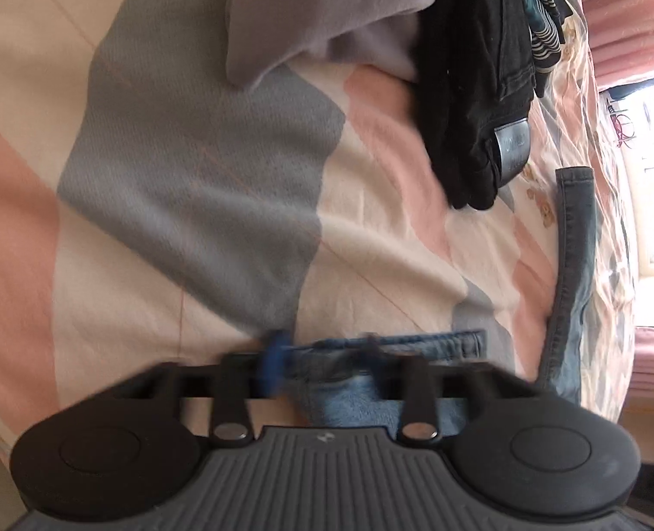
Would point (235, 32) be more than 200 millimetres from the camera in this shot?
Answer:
No
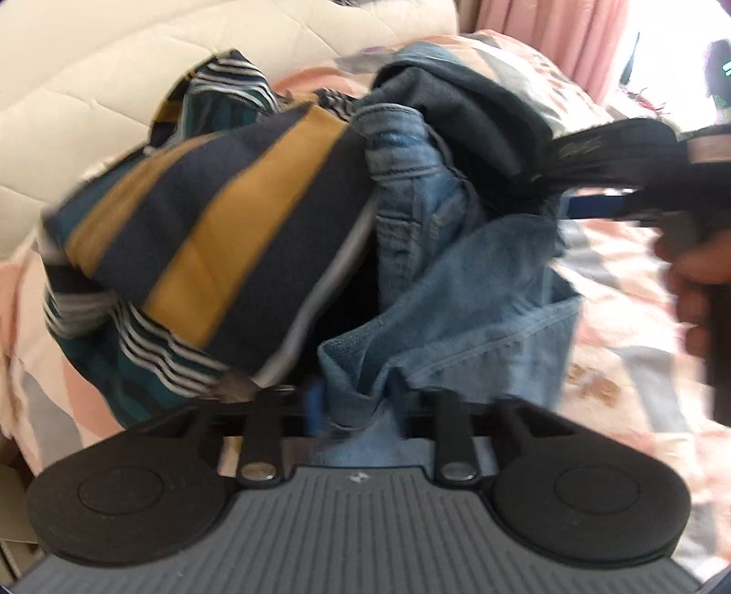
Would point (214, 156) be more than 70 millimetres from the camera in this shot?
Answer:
Yes
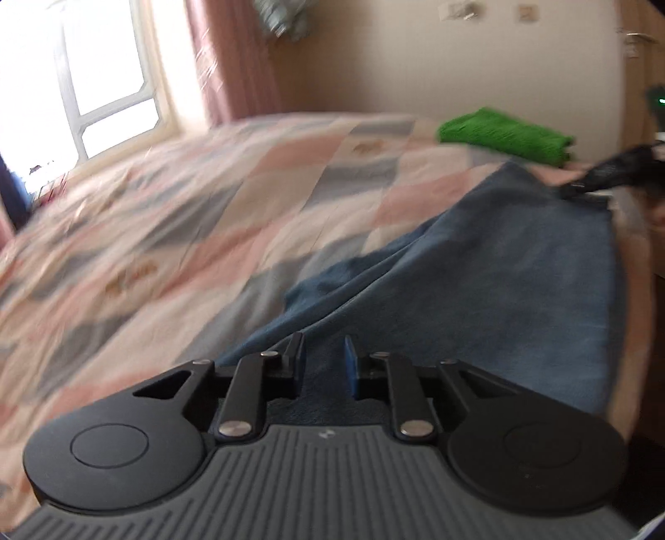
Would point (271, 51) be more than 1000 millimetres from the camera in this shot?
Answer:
Yes
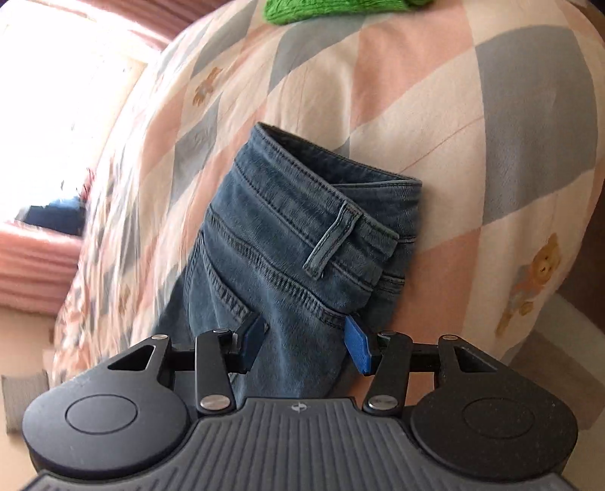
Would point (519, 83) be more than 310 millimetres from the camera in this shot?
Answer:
No
